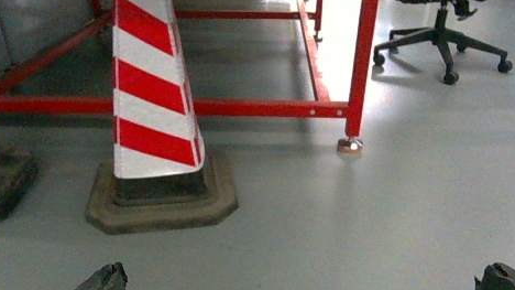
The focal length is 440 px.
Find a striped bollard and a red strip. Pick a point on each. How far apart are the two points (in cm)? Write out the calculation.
Striped bollard: at (162, 184), depth ≈ 106.1 cm
Red strip: at (133, 19), depth ≈ 90.9 cm
Gap in the image plane ≈ 34.5 cm
Depth gap = 106.1 - 90.9 = 15.2 cm
Total distance = √(gap in the image plane² + depth gap²) = √(34.5² + 15.2²) = 37.7 cm
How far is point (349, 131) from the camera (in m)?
1.365
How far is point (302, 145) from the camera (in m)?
1.420
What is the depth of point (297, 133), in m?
1.494
